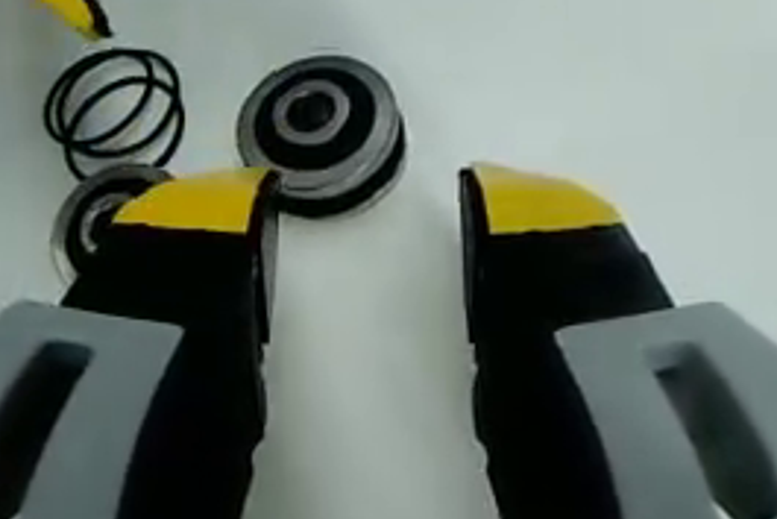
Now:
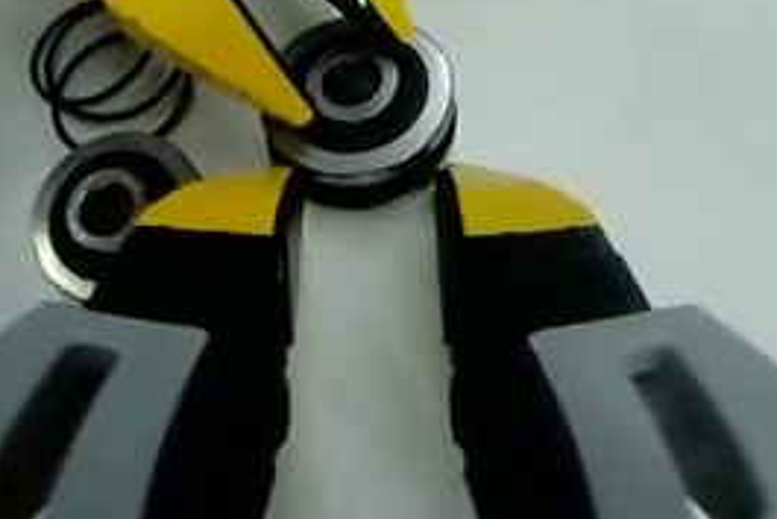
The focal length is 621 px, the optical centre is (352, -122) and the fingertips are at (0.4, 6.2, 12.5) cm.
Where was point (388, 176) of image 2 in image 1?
[349, 189]
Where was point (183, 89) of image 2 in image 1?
[177, 122]
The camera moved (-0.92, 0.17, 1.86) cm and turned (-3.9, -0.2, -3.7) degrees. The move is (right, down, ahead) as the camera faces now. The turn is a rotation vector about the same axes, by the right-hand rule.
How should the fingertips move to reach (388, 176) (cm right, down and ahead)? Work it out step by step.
Same point in image 1: (349, 189)
Lens distortion: too large to triangulate
Depth ≈ 11.0 cm
Right of the camera ≈ 0.7 cm
Down from the camera ≈ 5.8 cm
From the fingertips = (right, down, depth) - fingertips = (0.7, 5.8, 11.0) - (0.4, 6.2, 12.5) = (0.3, -0.4, -1.5) cm
If I closed now, would that point be between the fingertips? yes
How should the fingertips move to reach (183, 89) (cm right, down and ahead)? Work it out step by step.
Same point in image 1: (177, 122)
Lens distortion: too large to triangulate
Depth ≈ 14.9 cm
Right of the camera ≈ -4.3 cm
Down from the camera ≈ 5.4 cm
From the fingertips = (right, down, depth) - fingertips = (-4.3, 5.4, 14.9) - (0.4, 6.2, 12.5) = (-4.7, -0.8, 2.4) cm
If I closed now, would that point be between the fingertips? no
